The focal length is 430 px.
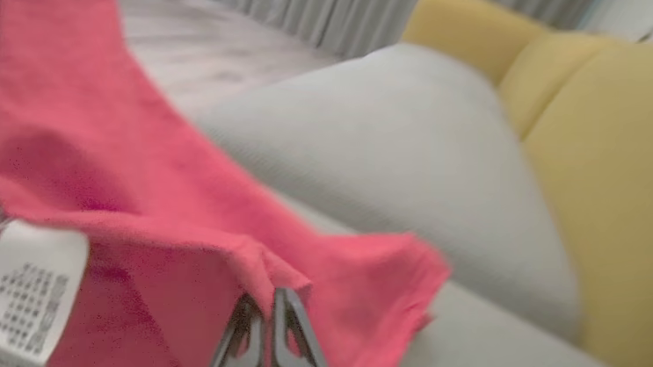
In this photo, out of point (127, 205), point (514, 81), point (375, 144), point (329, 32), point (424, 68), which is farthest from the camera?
point (329, 32)

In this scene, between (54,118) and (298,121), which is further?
(298,121)

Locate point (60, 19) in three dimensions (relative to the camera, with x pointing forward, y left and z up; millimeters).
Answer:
(159, 97, 60)

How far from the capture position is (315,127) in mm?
599

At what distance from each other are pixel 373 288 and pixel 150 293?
112 millimetres

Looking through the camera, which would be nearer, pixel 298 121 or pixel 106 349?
pixel 106 349

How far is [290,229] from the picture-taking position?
186mm

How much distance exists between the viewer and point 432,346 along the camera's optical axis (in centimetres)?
24.9

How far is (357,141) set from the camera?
1.982 ft

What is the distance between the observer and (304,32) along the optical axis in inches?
140.83

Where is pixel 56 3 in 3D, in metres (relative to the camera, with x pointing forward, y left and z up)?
(0.162, 0.100, 0.067)

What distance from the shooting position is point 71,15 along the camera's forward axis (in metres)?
0.163

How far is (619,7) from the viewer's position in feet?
8.194

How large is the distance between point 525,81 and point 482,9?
832 mm

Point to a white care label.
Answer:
[19, 309]

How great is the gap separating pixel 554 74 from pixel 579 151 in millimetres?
642

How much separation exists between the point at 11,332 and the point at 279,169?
17.16 inches

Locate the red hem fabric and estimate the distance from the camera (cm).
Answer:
(228, 207), 18.6 cm

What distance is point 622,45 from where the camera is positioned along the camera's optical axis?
122.1cm
